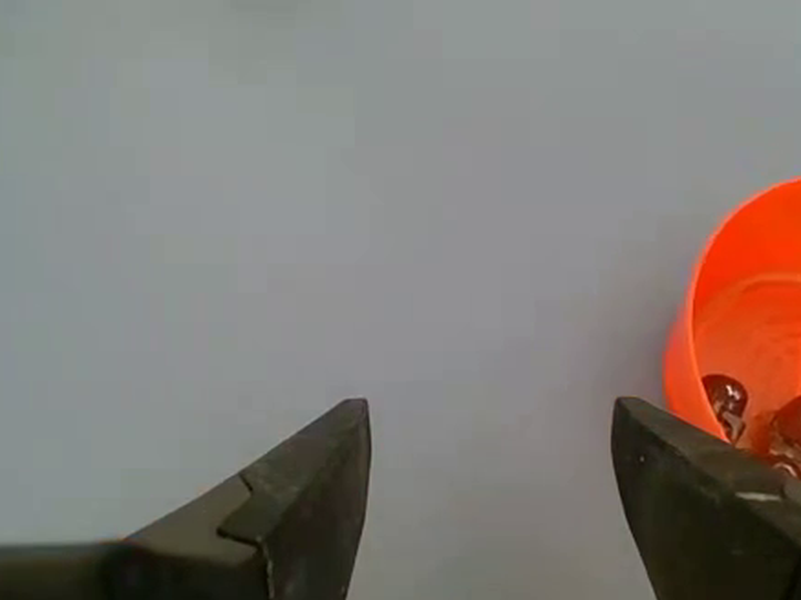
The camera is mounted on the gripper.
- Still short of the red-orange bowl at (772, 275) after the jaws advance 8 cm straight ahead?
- yes
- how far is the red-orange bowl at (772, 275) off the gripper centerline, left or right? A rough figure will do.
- Close to 11 cm to the right.
